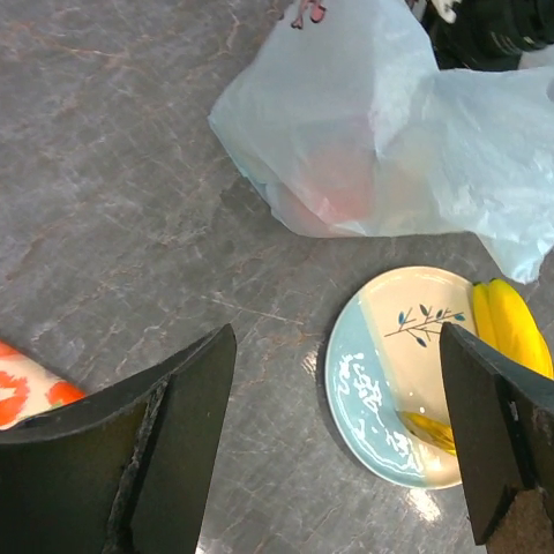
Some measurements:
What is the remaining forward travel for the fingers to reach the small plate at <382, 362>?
Close to 12.8 centimeters.

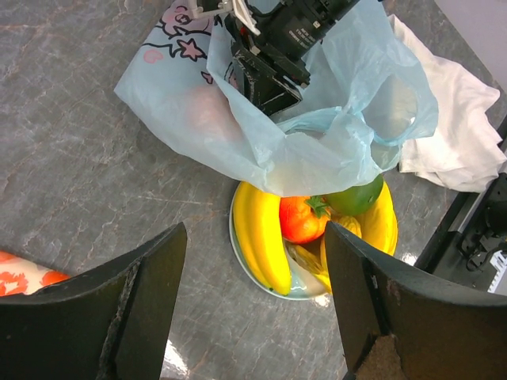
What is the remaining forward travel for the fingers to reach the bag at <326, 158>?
Close to 12.7 centimeters.

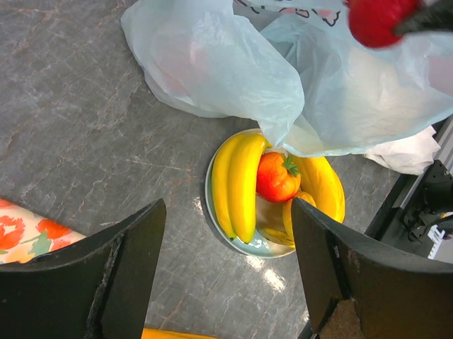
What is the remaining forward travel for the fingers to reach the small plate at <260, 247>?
Close to 9.9 centimeters.

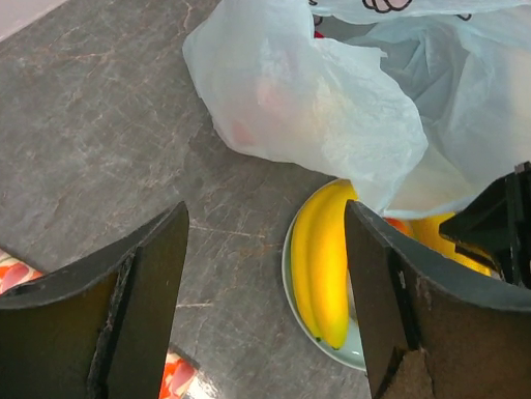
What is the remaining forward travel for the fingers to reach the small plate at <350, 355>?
Close to 2.7 centimeters.

